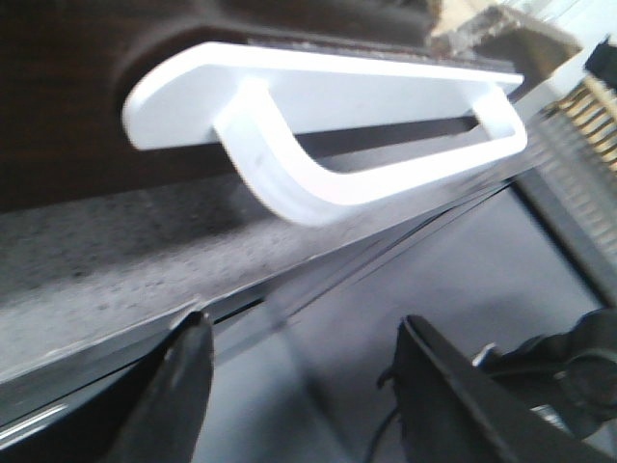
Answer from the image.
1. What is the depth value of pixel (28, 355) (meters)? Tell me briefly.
Along the camera's viewing axis, pixel (28, 355) is 0.193 m out.
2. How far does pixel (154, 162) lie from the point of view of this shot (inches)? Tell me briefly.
The distance between the lens and pixel (154, 162) is 4.5 in.
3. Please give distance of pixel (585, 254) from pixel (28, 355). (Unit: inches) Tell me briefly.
The real-world distance between pixel (585, 254) and pixel (28, 355) is approximately 32.1 in.
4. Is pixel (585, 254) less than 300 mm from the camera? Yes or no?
no
